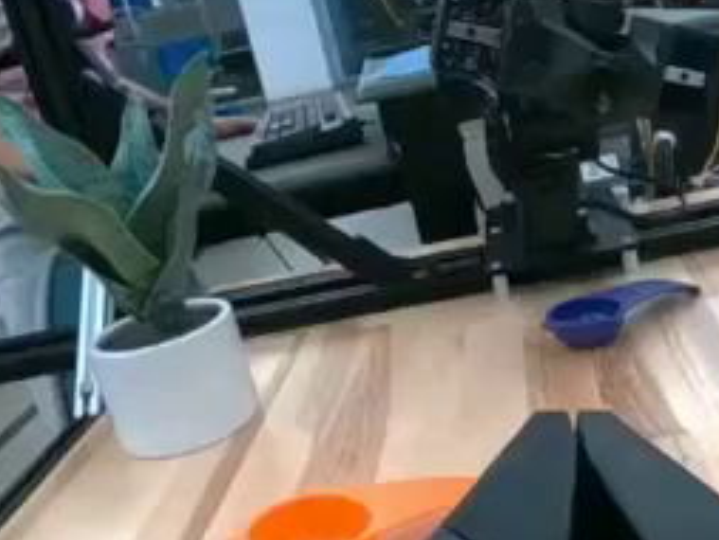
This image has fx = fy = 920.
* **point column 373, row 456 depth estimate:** 538mm
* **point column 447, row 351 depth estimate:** 662mm
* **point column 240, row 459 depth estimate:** 581mm
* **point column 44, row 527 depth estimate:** 562mm
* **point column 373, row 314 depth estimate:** 778mm
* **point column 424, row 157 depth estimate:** 1127mm
